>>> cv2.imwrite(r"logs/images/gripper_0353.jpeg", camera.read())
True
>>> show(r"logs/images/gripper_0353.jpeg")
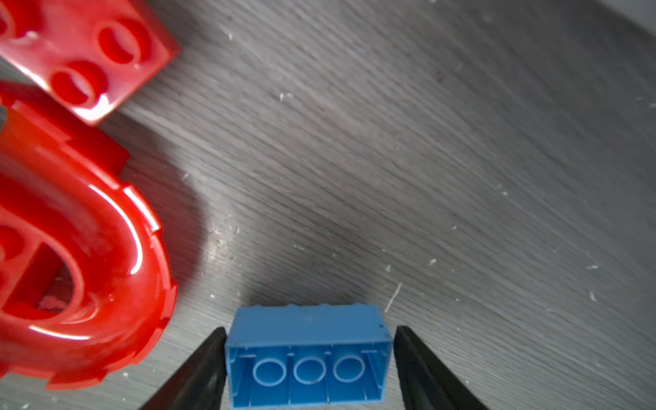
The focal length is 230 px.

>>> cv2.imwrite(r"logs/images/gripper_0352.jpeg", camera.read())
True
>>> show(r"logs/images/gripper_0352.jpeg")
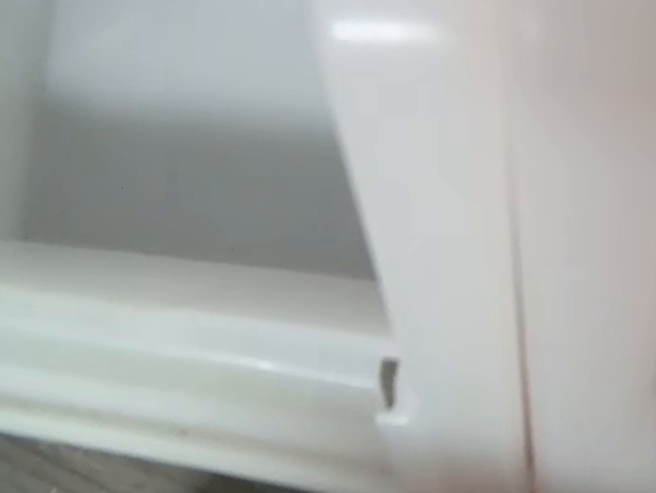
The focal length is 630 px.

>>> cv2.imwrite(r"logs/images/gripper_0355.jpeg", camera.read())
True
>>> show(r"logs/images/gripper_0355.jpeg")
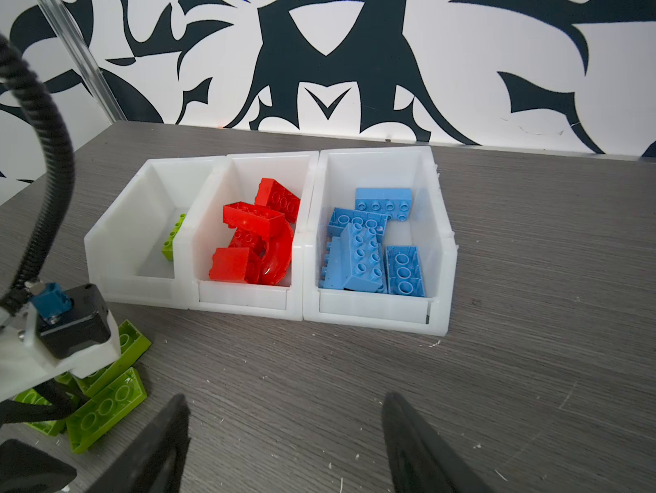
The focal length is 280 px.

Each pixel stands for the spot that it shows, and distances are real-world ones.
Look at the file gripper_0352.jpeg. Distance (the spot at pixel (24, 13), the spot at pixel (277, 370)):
10.2 cm
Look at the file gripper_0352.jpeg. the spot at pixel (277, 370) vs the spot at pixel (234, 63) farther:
The spot at pixel (234, 63)
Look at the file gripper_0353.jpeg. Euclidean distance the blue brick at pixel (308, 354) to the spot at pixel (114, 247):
7.8 cm
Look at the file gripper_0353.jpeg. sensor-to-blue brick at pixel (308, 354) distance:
8.3 cm
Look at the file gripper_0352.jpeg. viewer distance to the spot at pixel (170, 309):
8.1 cm
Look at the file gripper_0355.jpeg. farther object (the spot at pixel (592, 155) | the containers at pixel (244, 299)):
The spot at pixel (592, 155)
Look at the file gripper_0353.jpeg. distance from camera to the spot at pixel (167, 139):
8.4 cm
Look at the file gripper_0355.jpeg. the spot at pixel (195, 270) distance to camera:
25.8 cm
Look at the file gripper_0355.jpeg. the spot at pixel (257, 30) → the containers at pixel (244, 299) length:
45.0 cm
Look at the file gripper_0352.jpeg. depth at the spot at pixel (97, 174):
14.0 cm
